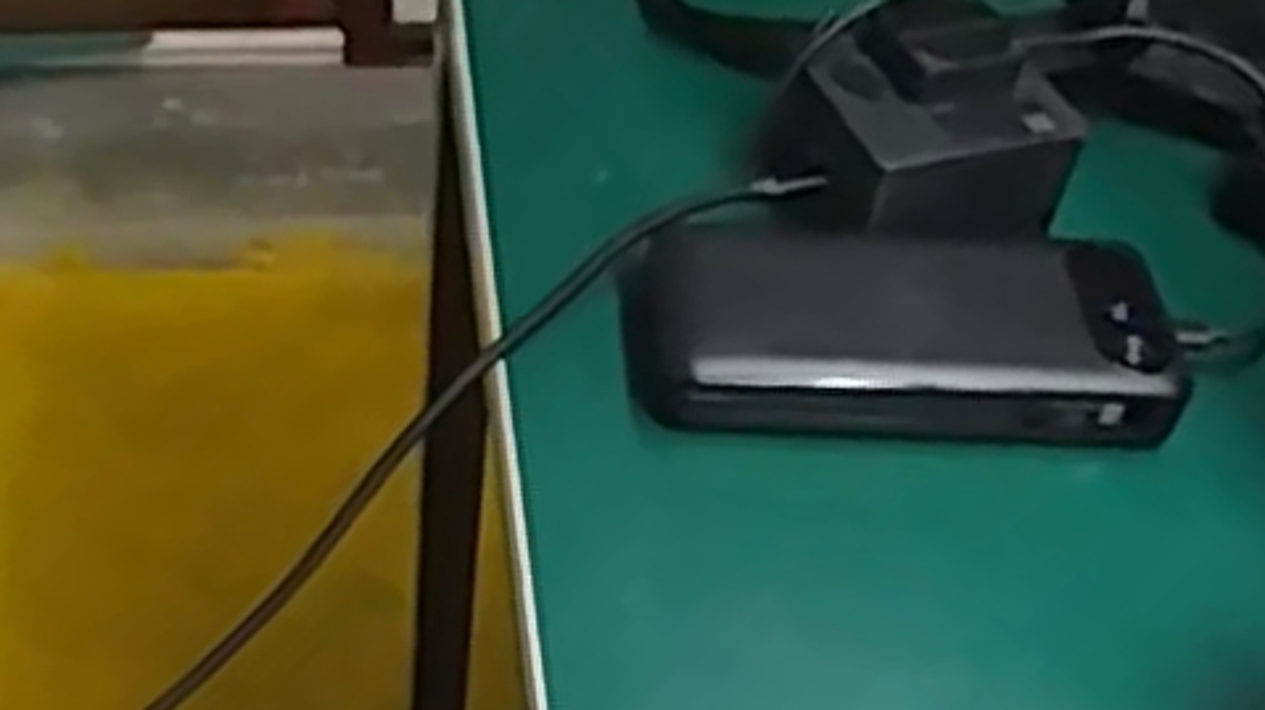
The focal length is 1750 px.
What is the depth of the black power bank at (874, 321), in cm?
54.2
